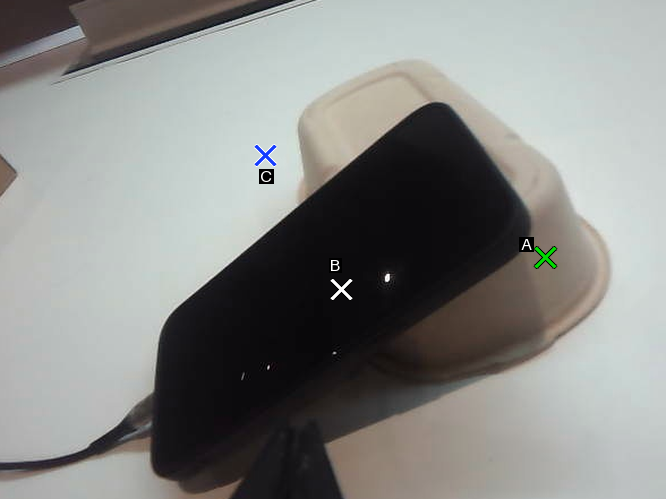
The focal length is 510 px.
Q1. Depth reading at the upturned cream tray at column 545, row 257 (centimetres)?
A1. 18.6 cm

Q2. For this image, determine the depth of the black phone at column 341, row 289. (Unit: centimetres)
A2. 17.8 cm

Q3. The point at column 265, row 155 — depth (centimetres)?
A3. 36.9 cm

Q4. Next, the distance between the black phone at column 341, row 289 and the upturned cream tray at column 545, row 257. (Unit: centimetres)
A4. 7.6 cm

